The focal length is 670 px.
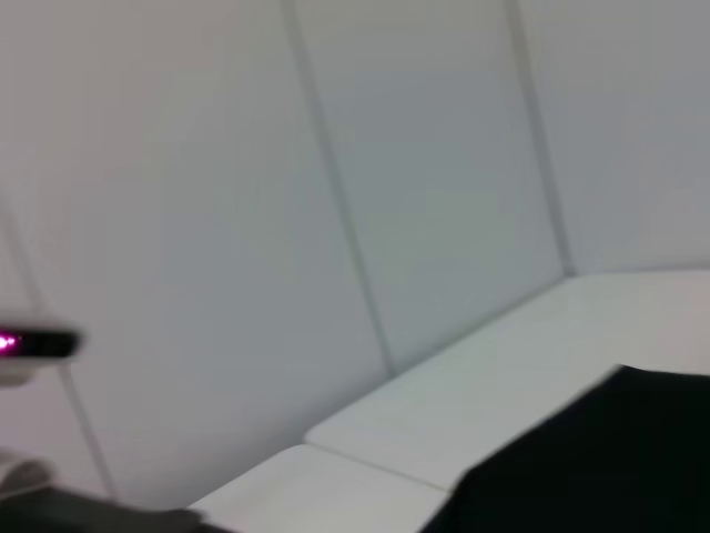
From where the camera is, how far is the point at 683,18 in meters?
0.88

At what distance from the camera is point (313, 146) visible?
0.90 metres

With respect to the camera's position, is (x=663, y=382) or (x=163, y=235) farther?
(x=163, y=235)

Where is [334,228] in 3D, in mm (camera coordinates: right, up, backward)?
(-38, 56, -924)

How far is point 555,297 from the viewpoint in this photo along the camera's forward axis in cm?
107.2

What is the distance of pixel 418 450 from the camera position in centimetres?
70.9

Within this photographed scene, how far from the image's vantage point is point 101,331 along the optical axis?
0.78m

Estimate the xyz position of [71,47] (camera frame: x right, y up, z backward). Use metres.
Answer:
(-0.319, 0.243, -0.747)

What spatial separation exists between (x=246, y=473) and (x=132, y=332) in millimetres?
215

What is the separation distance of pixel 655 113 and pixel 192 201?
0.65 meters

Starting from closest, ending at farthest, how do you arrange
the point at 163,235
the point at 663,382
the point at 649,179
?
1. the point at 663,382
2. the point at 163,235
3. the point at 649,179

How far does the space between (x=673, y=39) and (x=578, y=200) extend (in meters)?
0.28

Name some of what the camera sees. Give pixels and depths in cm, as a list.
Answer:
- pale panelled wall (332, 167): 91.7 cm

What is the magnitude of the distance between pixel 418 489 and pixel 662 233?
0.60 meters

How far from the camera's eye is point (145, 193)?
79.7cm

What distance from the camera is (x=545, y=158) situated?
1115mm

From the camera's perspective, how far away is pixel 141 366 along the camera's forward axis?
2.635 feet

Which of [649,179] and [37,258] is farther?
[649,179]
